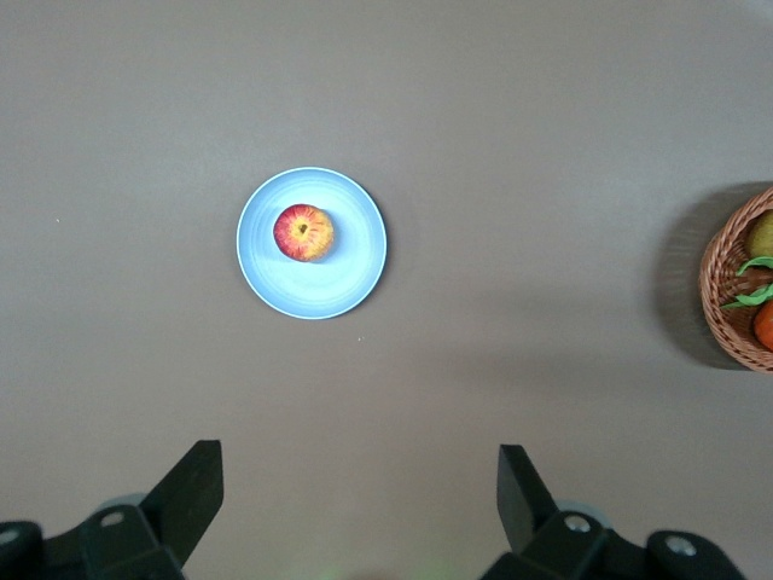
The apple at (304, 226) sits 57.3 centimetres from the camera.
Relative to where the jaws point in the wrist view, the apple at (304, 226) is 10.9 centimetres up.
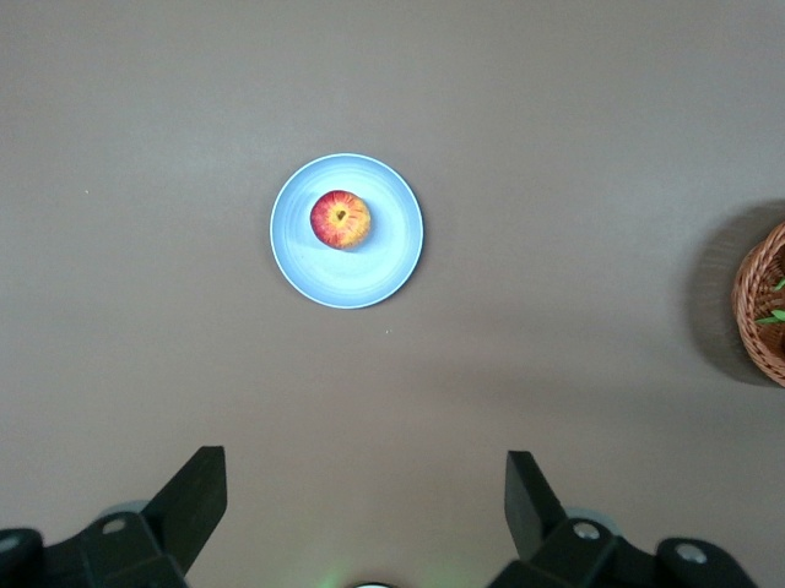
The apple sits 57.3 centimetres from the camera.
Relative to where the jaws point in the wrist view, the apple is 12.9 centimetres up.
